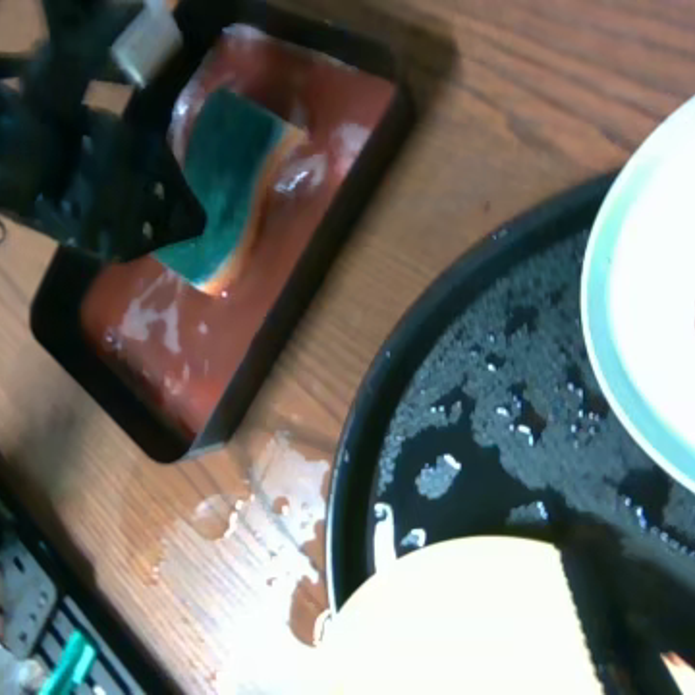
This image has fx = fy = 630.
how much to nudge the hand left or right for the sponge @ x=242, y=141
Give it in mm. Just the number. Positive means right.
-14
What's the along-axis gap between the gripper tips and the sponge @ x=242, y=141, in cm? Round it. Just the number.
33
